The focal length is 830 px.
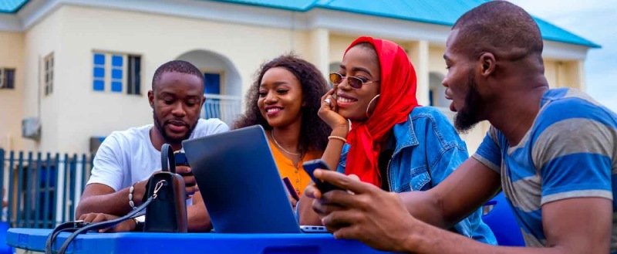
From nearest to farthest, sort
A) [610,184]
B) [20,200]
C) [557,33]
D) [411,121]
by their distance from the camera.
[610,184], [411,121], [20,200], [557,33]

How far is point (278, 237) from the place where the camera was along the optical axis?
1957mm

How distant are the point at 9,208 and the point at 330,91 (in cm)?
1076

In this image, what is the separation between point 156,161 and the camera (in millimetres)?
3920

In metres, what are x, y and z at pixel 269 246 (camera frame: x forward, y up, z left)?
(1.94, -0.28, 0.09)

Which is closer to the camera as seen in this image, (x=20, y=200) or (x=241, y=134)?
(x=241, y=134)

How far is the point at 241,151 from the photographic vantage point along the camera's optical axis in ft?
7.17

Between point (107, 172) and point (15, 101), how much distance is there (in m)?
19.2

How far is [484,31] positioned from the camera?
7.06 feet

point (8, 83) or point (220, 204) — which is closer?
point (220, 204)

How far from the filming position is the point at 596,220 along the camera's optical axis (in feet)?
6.00

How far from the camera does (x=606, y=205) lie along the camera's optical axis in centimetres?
184

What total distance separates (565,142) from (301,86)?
2.51m

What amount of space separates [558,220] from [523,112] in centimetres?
35

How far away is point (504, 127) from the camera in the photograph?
2160 millimetres

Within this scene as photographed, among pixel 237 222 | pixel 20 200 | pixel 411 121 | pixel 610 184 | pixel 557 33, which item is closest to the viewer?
pixel 610 184

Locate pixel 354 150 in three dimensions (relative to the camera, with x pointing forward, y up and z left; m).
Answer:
(3.20, -0.09, -0.18)

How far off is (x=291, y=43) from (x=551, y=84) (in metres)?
9.26

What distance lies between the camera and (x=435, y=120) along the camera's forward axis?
9.94 ft

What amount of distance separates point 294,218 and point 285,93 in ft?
6.88

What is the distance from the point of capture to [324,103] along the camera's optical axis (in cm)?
348

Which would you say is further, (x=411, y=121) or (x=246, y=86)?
(x=246, y=86)

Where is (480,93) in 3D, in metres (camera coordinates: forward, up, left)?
(2.15, 0.09, -0.45)
